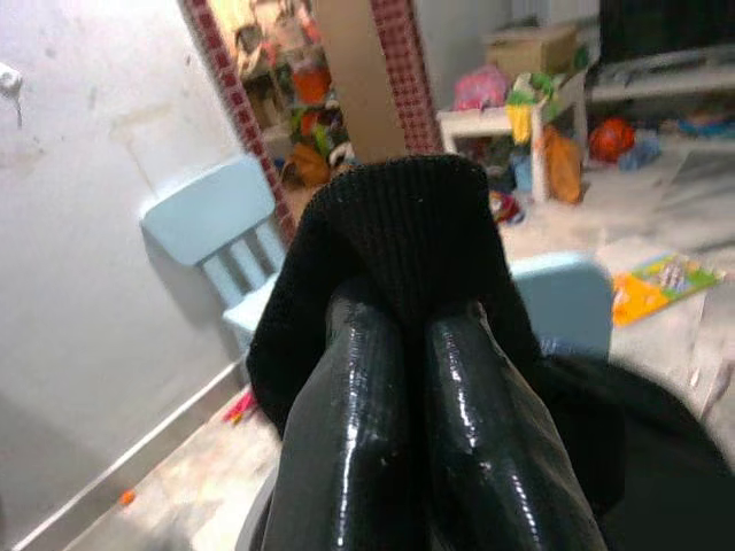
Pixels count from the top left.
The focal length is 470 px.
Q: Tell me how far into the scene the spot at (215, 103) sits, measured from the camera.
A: 1243 mm.
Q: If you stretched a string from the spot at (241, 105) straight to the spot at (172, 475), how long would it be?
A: 990 mm.
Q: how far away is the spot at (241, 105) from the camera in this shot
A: 1287 mm.
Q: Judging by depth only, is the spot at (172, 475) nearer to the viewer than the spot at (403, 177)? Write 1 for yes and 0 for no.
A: 0
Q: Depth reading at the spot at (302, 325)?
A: 105 mm.
